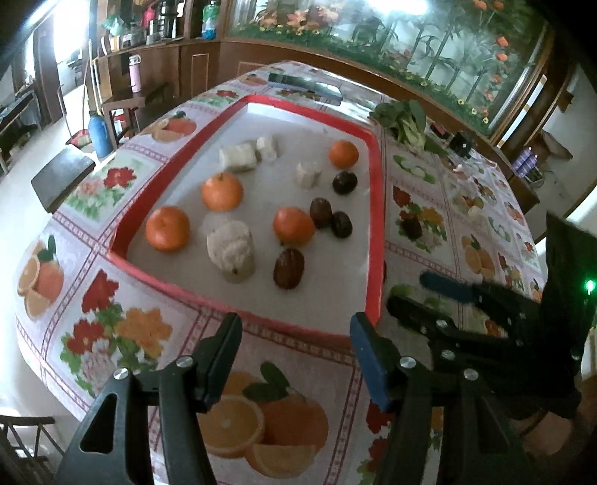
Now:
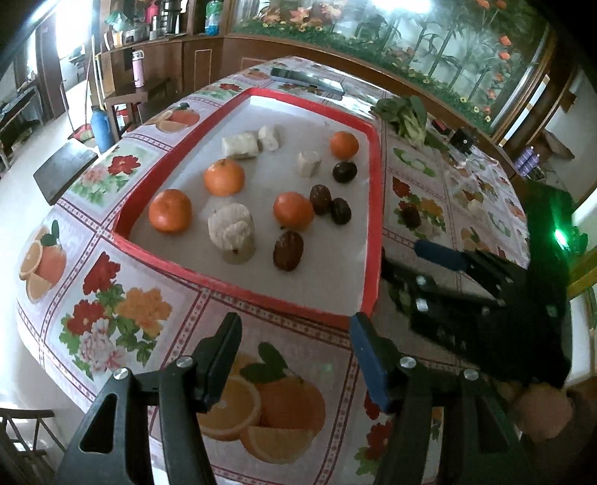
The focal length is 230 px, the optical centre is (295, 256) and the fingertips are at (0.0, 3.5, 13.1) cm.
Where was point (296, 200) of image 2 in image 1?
[296, 215]
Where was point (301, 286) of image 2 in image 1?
[303, 304]
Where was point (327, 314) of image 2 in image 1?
[329, 332]
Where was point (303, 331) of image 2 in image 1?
[305, 349]
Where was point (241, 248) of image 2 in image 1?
[241, 267]
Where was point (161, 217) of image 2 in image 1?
[158, 235]
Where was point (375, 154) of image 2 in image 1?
[375, 162]
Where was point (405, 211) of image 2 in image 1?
[406, 221]
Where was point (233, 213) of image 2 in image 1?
[232, 232]
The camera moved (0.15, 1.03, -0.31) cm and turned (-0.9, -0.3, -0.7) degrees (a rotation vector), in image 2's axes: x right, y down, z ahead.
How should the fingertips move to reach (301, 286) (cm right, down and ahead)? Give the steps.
Same point in image 1: (303, 304)
Lens distortion: small
Corrected for the turn = (303, 304) rotated by (0.9, 0.3, 0.7) degrees = (304, 300)
Shift in y = 300 - 286 = 14 px
Pixels from centre = 300 - 256 = 44 px
Depth = (focal length × move down - pixels from centre × move ahead) / shift = (230 × 1.03 - 44 × (-0.31)) / 14 = (236.9 - (-13.64)) / 14 = 250.54 / 14 = 17.9 cm
Right of the camera = (x - centre x) × depth / focal length = (301 - 295) × 17.9 / 230 = 0.5 cm
Down from the camera = (y - centre y) × depth / focal length = (286 - 256) × 17.9 / 230 = 2.3 cm
From the fingertips = (right, down, depth) - fingertips = (0.5, 2.3, 17.9) - (0.0, 3.5, 13.1) = (0.5, -1.2, 4.8) cm
Is that point where the fingertips would close? no
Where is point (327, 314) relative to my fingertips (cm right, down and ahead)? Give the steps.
Same point in image 1: (329, 332)
Lens distortion: too large to triangulate
Estimated depth ≈ 13.7 cm
Right of the camera = (x - centre x) × depth / focal length = (327 - 295) × 13.7 / 230 = 1.9 cm
Down from the camera = (y - centre y) × depth / focal length = (314 - 256) × 13.7 / 230 = 3.5 cm
From the fingertips = (right, down, depth) - fingertips = (1.9, 3.5, 13.7) - (0.0, 3.5, 13.1) = (1.9, 0.0, 0.6) cm
Is that point where the fingertips would close? maybe
